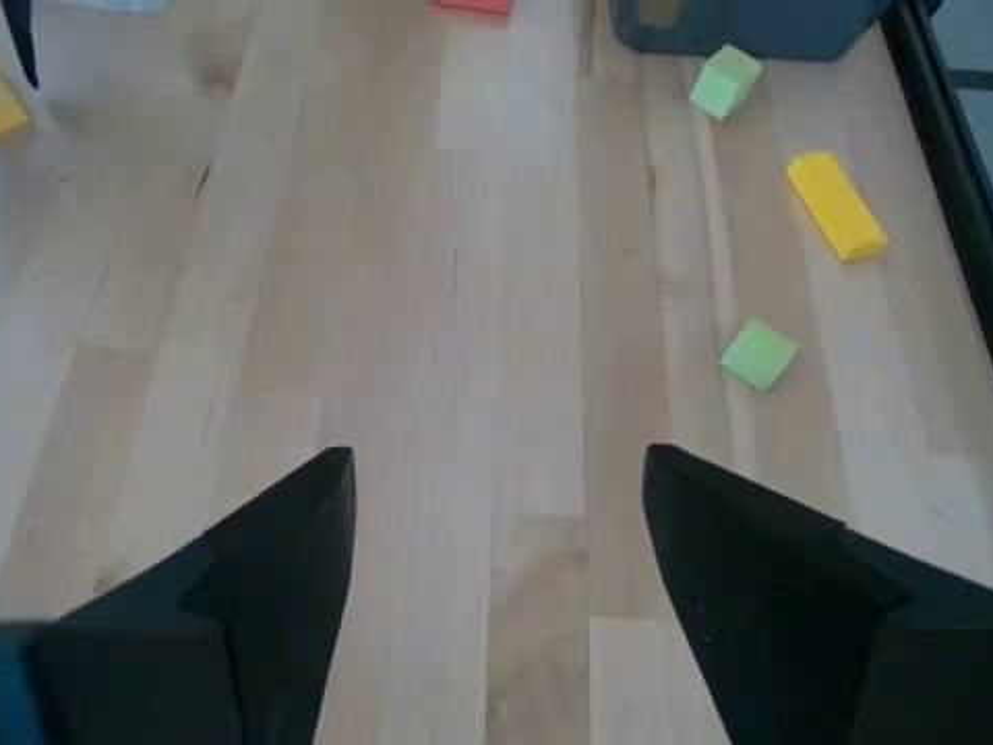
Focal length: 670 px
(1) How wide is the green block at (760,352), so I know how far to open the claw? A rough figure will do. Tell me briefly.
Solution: About 3 cm.
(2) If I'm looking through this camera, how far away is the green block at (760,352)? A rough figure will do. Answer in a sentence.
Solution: It's 37 cm away.
